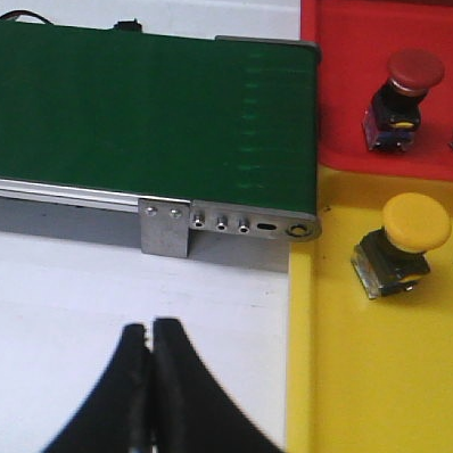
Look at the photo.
Query: Scanning this image right to left, as in Arabic, would you reach the yellow button at pixel x=417, y=224 after or before the centre?
Result: before
Query: If this photo were flipped upside down, would the yellow button at pixel x=417, y=224 appear below the red button at pixel x=417, y=68?
Result: no
